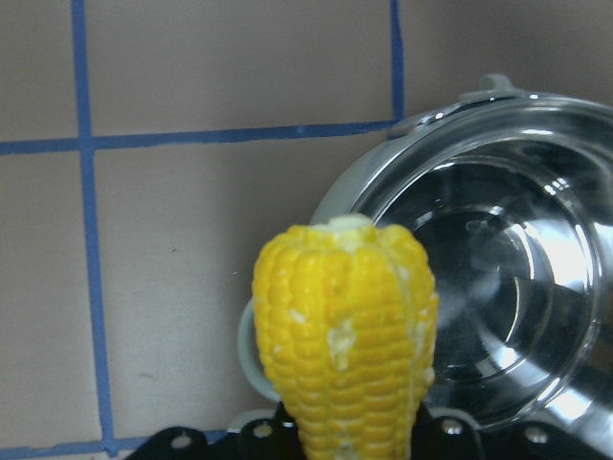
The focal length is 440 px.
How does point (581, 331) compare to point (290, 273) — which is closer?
point (290, 273)

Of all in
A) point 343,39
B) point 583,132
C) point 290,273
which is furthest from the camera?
point 343,39

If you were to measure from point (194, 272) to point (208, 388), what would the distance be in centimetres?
9.5

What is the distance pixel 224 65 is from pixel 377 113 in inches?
4.93

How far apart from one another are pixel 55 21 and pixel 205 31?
113mm

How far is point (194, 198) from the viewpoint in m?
0.349

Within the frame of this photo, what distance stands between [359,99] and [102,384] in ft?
1.003

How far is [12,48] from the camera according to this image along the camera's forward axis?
335 millimetres

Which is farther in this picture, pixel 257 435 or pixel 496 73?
pixel 496 73

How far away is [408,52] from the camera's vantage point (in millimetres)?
352

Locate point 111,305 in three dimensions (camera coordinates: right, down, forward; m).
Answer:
(-0.156, 0.058, 0.350)

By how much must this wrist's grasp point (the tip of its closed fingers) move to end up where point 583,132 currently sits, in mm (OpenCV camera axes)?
(135, -111, 77)

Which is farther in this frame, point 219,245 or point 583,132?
point 219,245

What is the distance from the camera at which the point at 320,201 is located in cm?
35.4

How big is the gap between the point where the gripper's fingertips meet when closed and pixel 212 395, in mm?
231

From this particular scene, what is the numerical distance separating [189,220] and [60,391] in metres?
0.170

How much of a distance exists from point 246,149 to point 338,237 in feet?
0.807

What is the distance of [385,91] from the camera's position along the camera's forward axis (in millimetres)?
352

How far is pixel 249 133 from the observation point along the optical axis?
348mm

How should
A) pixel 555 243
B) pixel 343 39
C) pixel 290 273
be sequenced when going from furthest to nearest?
pixel 343 39 → pixel 555 243 → pixel 290 273

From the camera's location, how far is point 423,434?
0.115m

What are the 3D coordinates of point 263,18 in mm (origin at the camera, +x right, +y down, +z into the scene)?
(-35, -165, 344)

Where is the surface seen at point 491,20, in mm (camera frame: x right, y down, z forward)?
(146, -168, 354)

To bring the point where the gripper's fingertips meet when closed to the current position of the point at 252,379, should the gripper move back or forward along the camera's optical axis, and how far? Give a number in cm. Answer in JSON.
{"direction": "forward", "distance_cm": 10.9}

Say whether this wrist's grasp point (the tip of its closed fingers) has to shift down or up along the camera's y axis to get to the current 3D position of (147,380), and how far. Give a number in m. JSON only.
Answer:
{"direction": "down", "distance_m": 0.062}

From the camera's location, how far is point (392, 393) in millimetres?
114

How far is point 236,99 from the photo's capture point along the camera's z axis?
0.346m
